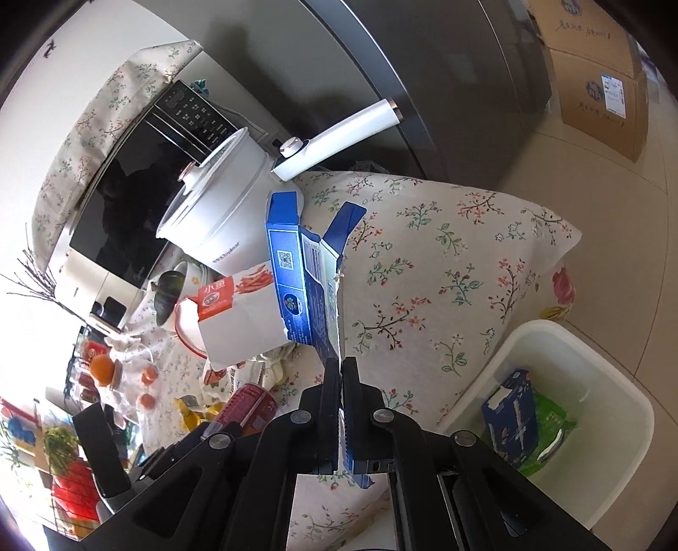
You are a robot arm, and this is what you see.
From the camera's point of view, how much farther is pixel <212, 139> than pixel <487, 412>? Answer in centimeters. Round it.
=> 16
depth of pixel <502, 126>
Answer in centimeters. Round it.
=> 45
Measure how far pixel <218, 187> and pixel <212, 139> are from each other. Answer in centimeters. Round it.
=> 27
Pixel <148, 366> is how far from the camera? Answer in centimeters. Round it.
=> 52
whether pixel <445, 376> is farther from the viewer than pixel <187, 173>
=> Nope.
Is pixel <218, 187> out past 20cm from the camera?
=> Yep.
